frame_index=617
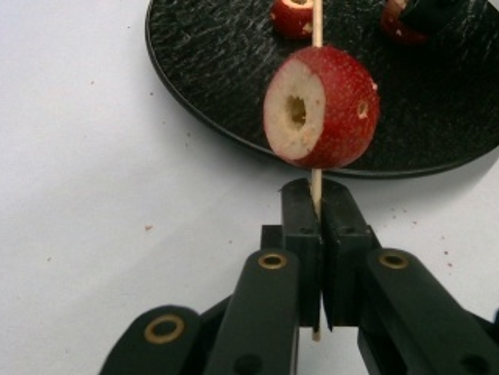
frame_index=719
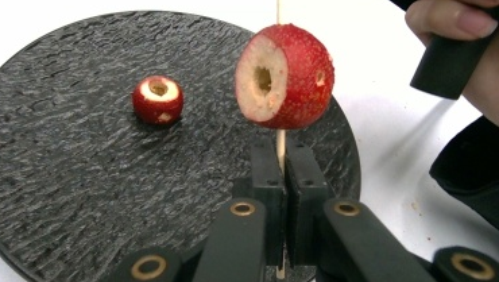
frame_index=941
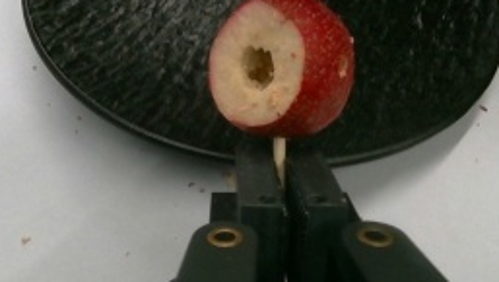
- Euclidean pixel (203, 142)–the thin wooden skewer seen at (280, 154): 5 cm.
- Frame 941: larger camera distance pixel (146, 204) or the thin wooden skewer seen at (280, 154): Pixel (146, 204).
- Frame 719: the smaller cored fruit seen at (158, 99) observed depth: 16 cm.
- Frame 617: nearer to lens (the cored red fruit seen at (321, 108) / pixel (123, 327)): The cored red fruit seen at (321, 108).
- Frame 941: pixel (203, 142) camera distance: 13 cm.
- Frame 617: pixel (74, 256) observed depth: 13 cm.
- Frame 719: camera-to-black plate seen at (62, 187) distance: 13 cm.
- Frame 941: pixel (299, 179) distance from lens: 8 cm.
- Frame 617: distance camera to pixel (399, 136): 15 cm.
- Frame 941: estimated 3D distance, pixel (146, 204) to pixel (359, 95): 9 cm.
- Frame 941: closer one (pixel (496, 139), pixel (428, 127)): Pixel (428, 127).
